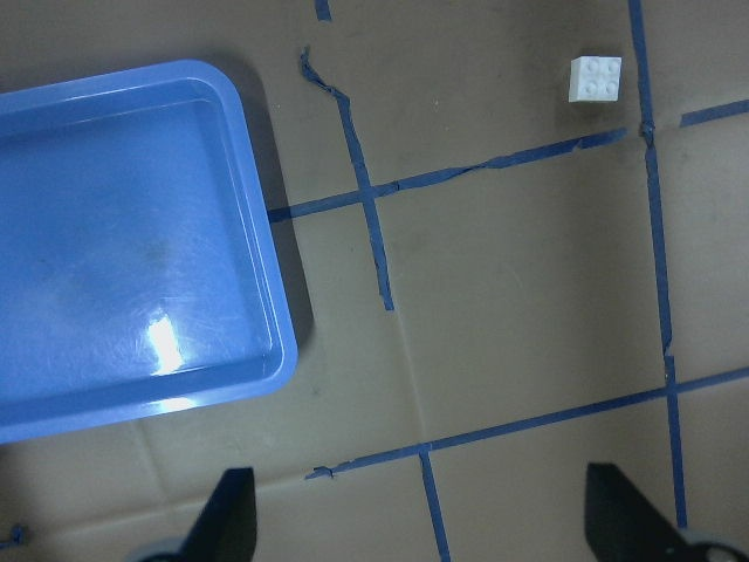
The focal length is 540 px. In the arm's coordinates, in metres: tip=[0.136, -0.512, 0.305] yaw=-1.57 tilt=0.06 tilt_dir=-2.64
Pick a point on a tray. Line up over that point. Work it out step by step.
Tray: pixel (128, 246)
Where the gripper would land: (380, 295)
Gap right in the image: about -0.208 m
Gap up in the image: about 0.047 m
Image right, in the arm's axes = (cos(yaw), sin(yaw)) = (cos(-1.57), sin(-1.57)) = (0.001, -1.000)
Image up, in the arm's axes = (-sin(yaw), cos(yaw)) = (1.000, 0.001)
Move = gap right * image right + gap up * image up = -0.208 * (0.001, -1.000) + 0.047 * (1.000, 0.001) = (0.047, 0.208) m
New position = tip + move = (0.136, -0.512) + (0.047, 0.208) = (0.183, -0.304) m
Distance to move = sqrt(0.047^2 + 0.208^2) = 0.213 m
Already lined up (within 0.02 m)? 0.213 >= 0.02, so no
